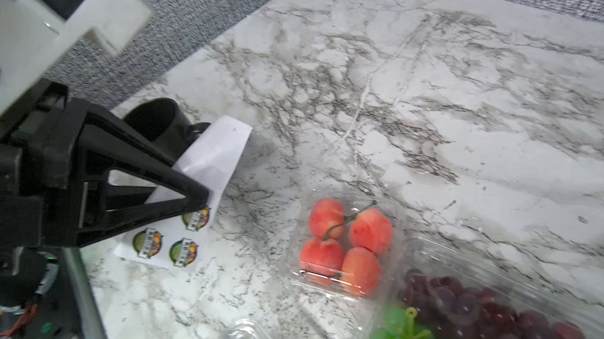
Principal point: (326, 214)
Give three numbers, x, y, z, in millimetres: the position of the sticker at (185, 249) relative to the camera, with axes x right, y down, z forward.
(-96, 28, 201)
